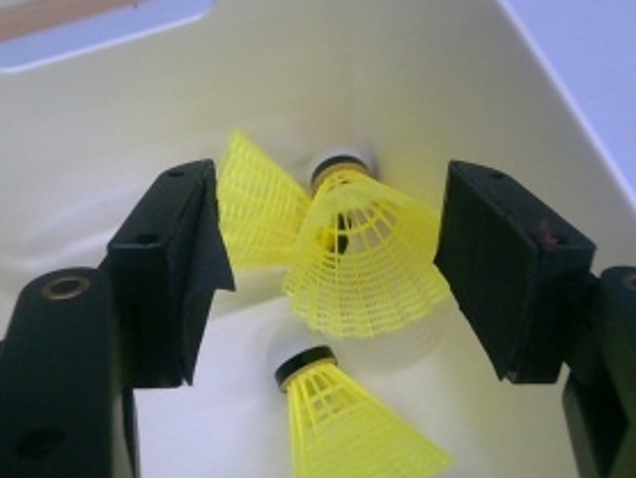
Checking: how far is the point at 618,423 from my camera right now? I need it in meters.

0.071 meters

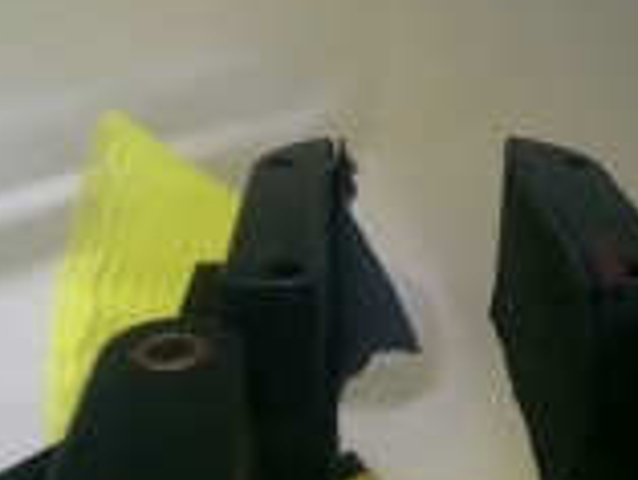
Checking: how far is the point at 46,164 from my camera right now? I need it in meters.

0.214 meters

